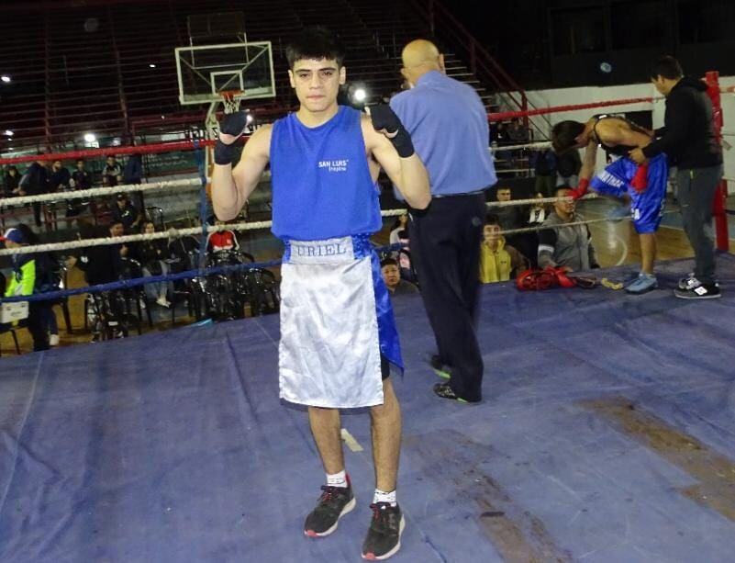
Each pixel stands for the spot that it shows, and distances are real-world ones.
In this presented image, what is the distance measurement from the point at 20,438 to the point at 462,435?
5.21ft

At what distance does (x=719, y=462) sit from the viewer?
2.12 meters

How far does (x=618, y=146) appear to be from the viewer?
3.80 metres

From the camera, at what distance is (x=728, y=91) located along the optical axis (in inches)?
168

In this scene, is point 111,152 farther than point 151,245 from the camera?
No

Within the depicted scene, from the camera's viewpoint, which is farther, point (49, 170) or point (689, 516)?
point (49, 170)

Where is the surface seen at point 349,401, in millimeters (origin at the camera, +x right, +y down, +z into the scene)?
(-46, 300, 1875)

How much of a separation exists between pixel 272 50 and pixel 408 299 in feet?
35.6

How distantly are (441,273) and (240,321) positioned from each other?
63.7 inches

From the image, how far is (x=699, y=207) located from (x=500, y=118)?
1.20 meters

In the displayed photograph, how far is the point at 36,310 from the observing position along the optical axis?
520 cm

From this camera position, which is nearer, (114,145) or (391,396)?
(391,396)

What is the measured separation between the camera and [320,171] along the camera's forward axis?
71.1 inches

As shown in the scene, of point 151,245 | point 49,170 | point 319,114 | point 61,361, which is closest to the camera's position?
point 319,114

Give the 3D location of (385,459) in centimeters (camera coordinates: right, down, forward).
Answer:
(5, 45, 190)

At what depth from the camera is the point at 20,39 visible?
14.5m

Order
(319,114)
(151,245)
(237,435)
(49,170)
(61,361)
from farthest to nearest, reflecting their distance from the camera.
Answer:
(49,170), (151,245), (61,361), (237,435), (319,114)

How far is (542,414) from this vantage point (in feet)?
8.26

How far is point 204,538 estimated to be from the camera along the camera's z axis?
1964mm

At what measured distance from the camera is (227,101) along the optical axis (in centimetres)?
895

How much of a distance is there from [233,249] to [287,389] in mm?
4614

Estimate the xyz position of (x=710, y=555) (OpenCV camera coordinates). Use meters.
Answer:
(0.78, 0.62, 1.71)

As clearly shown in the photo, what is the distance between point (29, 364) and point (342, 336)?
2320 mm
